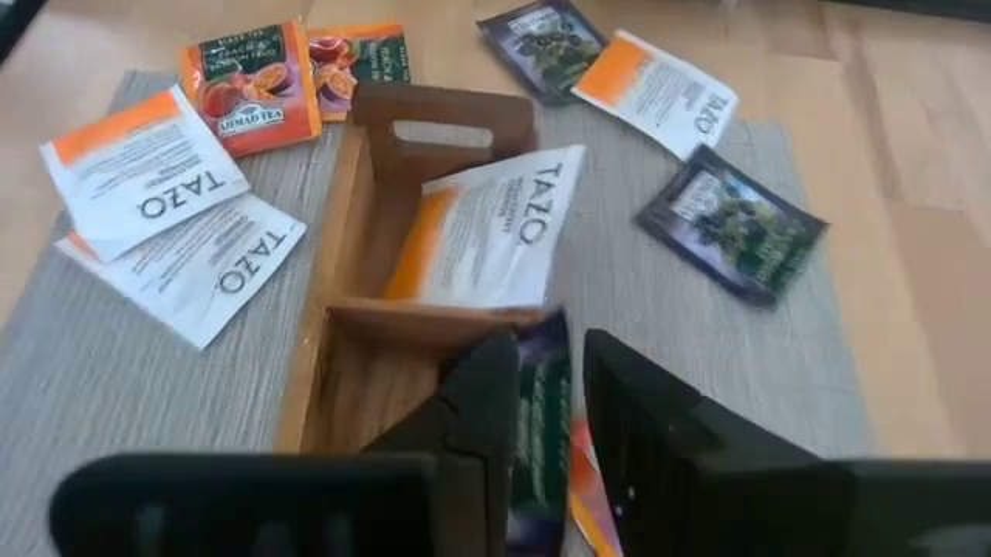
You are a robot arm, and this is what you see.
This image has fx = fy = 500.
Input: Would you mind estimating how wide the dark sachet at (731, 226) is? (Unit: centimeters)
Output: That'd be about 7.6 cm.
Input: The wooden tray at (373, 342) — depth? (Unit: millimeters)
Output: Looks like 198 mm.
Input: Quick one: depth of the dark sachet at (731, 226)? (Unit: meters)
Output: Roughly 0.254 m.
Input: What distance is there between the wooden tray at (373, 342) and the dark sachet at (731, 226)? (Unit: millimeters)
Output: Straight line: 184 mm.
